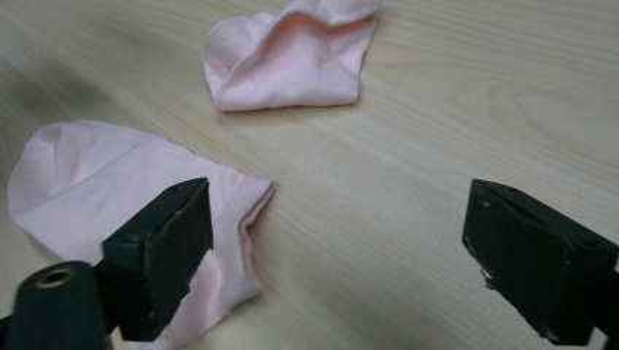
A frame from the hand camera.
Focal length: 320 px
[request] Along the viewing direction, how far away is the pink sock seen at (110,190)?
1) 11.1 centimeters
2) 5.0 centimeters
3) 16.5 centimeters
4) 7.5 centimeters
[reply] 3
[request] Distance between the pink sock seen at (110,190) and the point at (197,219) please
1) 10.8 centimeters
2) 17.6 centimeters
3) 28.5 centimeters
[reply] 1
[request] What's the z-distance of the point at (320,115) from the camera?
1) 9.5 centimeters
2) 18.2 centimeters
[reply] 2
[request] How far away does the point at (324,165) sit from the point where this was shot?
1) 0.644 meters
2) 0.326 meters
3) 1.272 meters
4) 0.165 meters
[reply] 4
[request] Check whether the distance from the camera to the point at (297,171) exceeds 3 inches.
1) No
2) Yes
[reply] 2
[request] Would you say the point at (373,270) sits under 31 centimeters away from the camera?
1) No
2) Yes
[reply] 2
